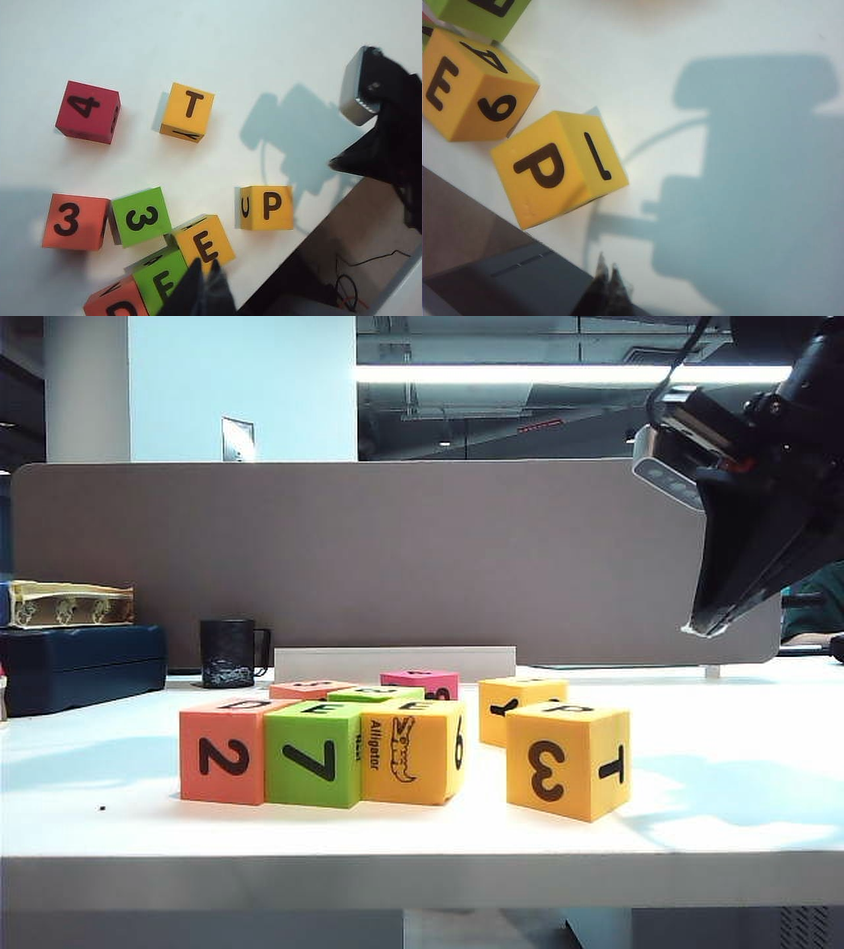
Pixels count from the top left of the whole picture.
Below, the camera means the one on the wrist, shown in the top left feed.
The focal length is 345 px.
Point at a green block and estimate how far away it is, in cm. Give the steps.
Position in the image: (142, 217)
Edge pixels: (134, 193), (147, 238)
Size in pixels = √((147 − 134)² + (238 − 193)²) = 47 px
Real size ≈ 4.8 cm
Distance = focal length × real size / size in pixels = 345 × 4.8 / 47 = 35.2 cm
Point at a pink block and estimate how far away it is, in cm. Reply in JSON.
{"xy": [88, 111], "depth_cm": 36.1}
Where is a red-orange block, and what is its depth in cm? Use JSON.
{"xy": [75, 223], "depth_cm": 33.8}
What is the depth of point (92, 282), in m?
0.376
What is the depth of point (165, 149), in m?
0.425
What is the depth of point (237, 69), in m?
0.474
